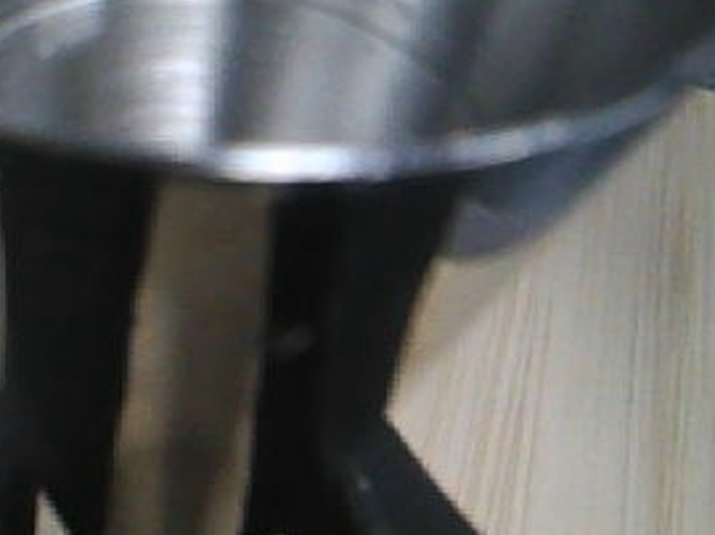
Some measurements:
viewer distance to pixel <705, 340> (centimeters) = 23
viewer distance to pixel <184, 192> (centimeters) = 6
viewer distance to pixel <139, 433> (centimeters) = 8
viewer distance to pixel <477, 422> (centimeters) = 21
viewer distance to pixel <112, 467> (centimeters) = 9
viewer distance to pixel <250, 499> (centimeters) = 10
